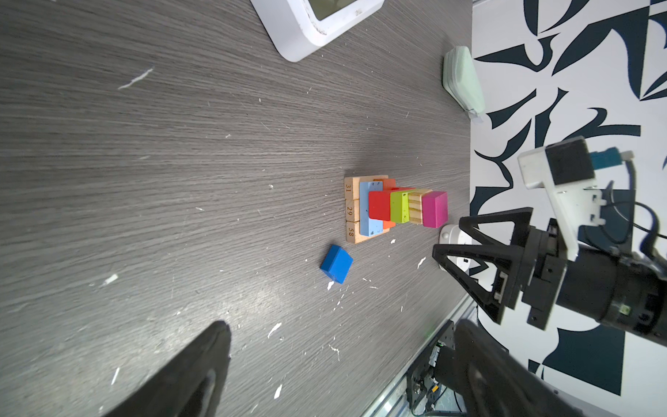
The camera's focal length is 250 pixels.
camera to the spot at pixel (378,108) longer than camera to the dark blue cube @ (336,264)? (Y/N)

Y

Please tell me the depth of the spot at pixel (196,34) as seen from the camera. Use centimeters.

around 17 centimeters

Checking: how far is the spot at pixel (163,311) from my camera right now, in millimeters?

around 173 millimeters

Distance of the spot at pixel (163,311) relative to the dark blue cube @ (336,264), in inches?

around 6 inches

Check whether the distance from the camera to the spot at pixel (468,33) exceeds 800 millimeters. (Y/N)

N

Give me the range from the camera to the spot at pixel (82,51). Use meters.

around 0.13 meters

